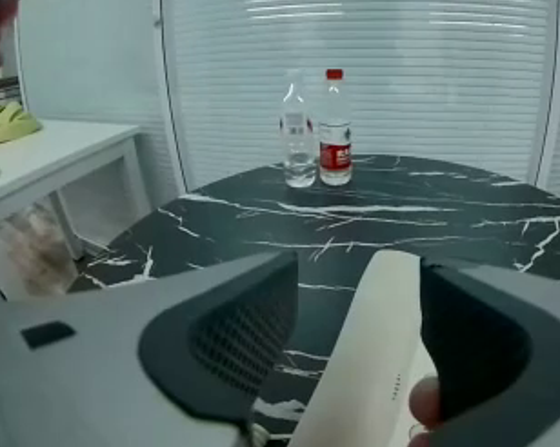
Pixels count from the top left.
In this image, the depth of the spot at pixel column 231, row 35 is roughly 62 centimeters.
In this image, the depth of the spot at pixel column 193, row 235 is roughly 45 centimeters.
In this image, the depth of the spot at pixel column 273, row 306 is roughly 11 centimeters.
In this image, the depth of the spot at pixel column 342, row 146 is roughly 48 centimeters.
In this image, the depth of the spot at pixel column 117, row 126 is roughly 89 centimeters.
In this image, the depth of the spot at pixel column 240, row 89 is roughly 70 centimeters.
